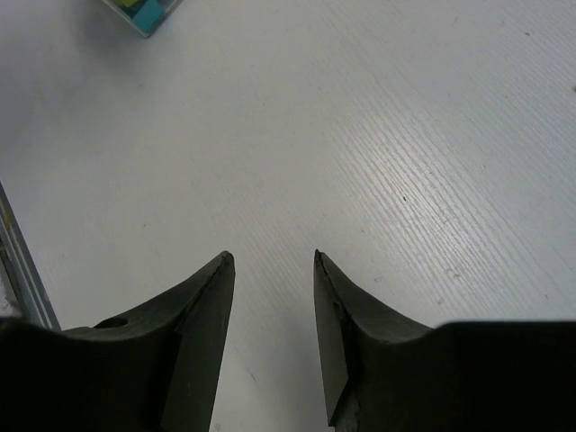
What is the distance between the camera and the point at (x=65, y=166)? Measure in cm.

37.4cm or so.

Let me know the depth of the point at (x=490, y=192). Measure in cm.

Estimated at 25.7cm.

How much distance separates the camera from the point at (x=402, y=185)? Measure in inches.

Around 10.8in.

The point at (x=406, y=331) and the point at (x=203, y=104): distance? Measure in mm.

About 313mm.

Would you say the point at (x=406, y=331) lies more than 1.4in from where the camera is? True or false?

True

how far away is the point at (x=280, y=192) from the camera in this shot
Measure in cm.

Close to 30.2cm.

